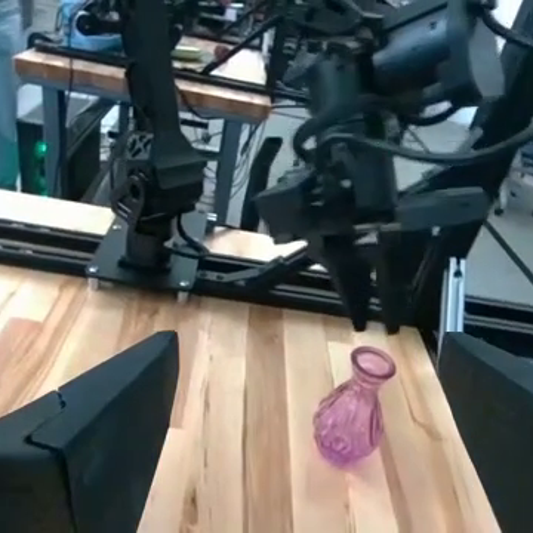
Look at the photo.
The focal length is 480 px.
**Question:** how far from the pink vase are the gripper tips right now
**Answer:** My estimate: 0.323 m.

